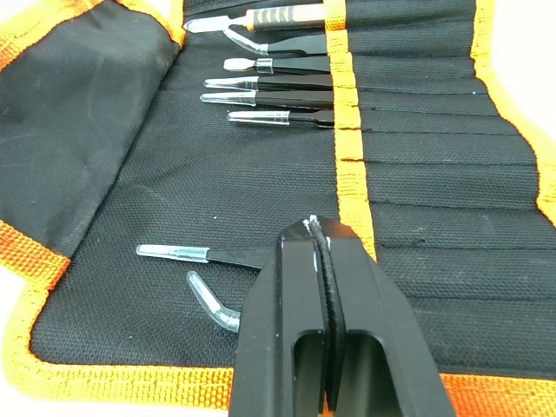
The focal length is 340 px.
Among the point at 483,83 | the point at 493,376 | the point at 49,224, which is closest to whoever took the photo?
the point at 493,376

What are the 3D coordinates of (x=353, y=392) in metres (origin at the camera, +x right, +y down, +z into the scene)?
(0.014, 0.033, 0.061)

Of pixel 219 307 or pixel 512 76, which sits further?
pixel 512 76

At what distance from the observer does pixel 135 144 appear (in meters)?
0.143

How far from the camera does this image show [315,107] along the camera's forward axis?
150 millimetres

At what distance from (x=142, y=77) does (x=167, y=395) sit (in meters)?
0.126

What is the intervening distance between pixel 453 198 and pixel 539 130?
4.7 cm

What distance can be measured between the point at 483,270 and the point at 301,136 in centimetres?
7.7

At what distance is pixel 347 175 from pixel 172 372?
0.262 ft

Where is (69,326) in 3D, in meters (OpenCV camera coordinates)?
(-0.057, 0.033, 0.094)

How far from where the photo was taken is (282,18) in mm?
171

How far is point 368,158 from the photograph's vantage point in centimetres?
12.3

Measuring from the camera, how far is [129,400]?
3.32 inches

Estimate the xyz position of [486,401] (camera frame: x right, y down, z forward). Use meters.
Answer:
(0.049, 0.045, 0.079)

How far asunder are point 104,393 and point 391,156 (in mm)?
112

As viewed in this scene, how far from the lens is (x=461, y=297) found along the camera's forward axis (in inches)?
3.74

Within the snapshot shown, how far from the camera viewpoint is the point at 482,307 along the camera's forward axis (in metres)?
0.093

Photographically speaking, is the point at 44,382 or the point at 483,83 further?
the point at 483,83

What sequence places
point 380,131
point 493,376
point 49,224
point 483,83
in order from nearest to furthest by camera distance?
1. point 493,376
2. point 49,224
3. point 380,131
4. point 483,83

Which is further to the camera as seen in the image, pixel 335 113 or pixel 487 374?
pixel 335 113

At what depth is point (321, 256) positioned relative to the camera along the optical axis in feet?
0.248

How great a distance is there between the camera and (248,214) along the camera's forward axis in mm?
116

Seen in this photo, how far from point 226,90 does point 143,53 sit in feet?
0.133
